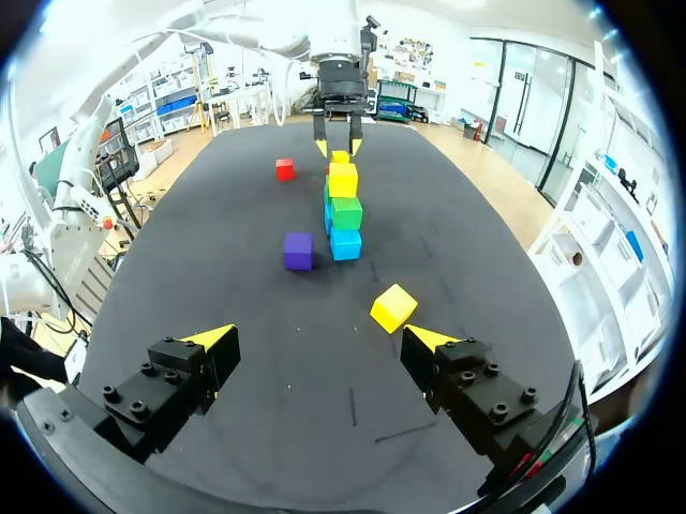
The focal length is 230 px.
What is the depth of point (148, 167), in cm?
205.4
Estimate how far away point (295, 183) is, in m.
0.388
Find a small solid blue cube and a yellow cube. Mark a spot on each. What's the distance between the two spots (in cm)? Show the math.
Small solid blue cube: pixel (346, 241), depth ≈ 25.0 cm
Yellow cube: pixel (391, 310), depth ≈ 19.0 cm
Gap in the image plane ≈ 7.2 cm
Depth gap = 25.0 − 19.0 = 6.0 cm
Total distance = √(gap in the image plane² + depth gap²) = √(7.2² + 6.0²) = 9.4 cm
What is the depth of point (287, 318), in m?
0.215
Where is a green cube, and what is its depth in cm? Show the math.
Pixel: (346, 209)
Edge pixels: (347, 198), (347, 229)
Size in pixels = 229 − 198 = 31 px
Physical size ≈ 3.5 cm
Depth = focal length × physical size ÷ size in pixels = 230 × 3.5 ÷ 31 = 26.0 cm
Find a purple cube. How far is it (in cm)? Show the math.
Pixel: (298, 245)
Edge pixels: (298, 232), (298, 270)
Size in pixels = 270 − 232 = 38 px
Physical size ≈ 4.2 cm
Depth = focal length × physical size ÷ size in pixels = 230 × 4.2 ÷ 38 = 25.4 cm
